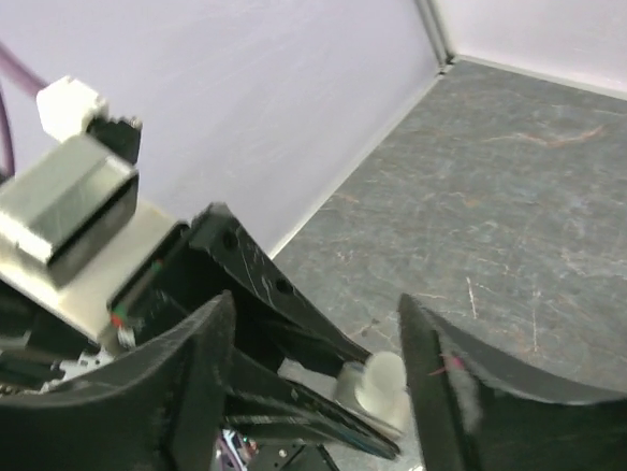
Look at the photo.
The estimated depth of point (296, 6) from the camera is 29 in.
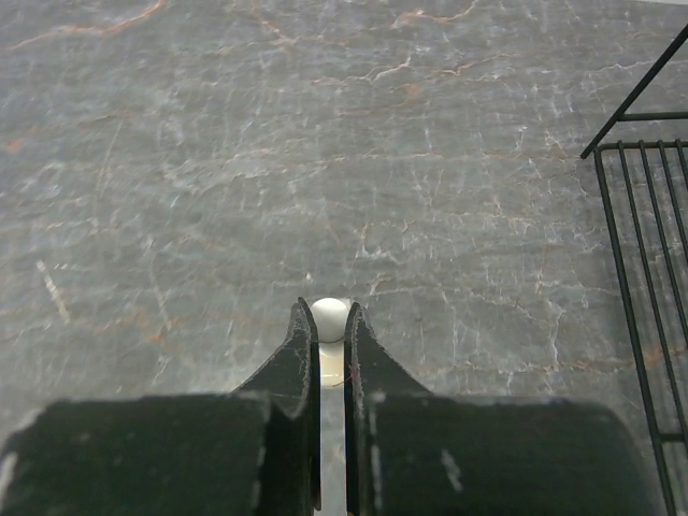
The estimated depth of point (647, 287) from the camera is 12 in.
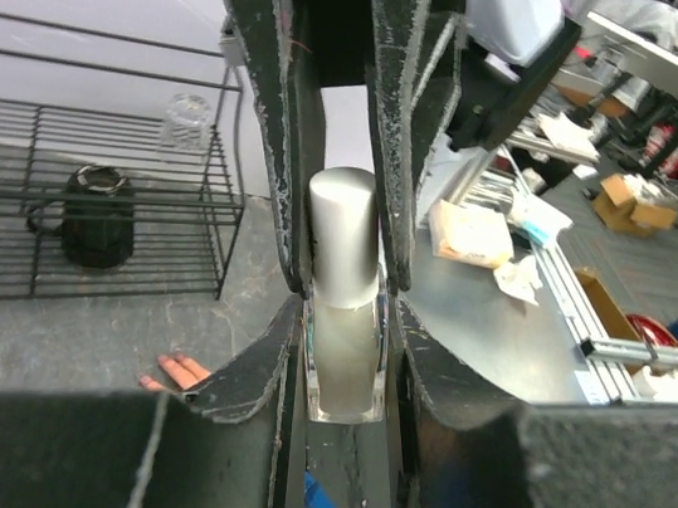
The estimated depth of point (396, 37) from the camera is 4 in.
